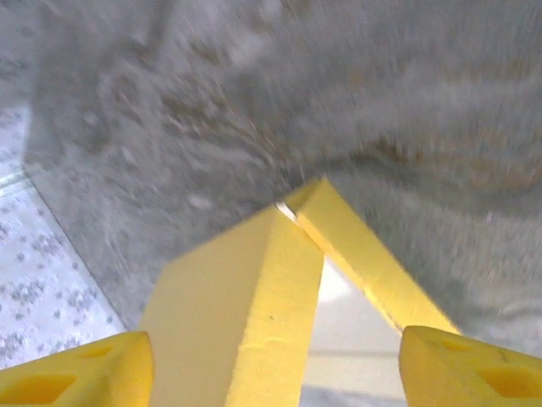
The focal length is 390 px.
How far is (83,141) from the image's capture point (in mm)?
470

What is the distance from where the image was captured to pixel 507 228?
187 millimetres

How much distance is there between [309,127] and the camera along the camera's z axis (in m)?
0.239

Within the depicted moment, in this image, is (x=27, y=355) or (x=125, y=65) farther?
(x=27, y=355)

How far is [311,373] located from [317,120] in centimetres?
22.0

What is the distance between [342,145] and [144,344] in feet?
0.556

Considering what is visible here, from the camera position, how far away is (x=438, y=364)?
0.074 metres

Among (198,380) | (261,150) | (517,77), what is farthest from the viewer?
(261,150)

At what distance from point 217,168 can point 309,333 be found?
0.578ft

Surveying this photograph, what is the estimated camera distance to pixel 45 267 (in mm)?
688

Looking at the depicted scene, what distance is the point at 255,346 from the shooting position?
16.2cm

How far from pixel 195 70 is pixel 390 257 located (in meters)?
0.191

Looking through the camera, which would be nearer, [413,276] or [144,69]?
[413,276]

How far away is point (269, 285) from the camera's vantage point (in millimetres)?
174

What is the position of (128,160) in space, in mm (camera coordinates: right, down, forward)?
(-150, -46, 414)

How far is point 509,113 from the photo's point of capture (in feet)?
0.543

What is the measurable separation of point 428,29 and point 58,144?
50.7cm

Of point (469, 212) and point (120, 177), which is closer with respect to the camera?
point (469, 212)

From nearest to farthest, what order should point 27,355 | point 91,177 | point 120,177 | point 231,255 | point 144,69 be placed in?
point 231,255 → point 144,69 → point 120,177 → point 91,177 → point 27,355

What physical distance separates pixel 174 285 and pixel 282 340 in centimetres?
13.8

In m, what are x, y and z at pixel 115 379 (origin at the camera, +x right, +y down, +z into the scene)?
(-0.030, 0.034, 0.075)

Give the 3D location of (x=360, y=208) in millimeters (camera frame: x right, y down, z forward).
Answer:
(55, 3, 241)

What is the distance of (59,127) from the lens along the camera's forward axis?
50.1cm
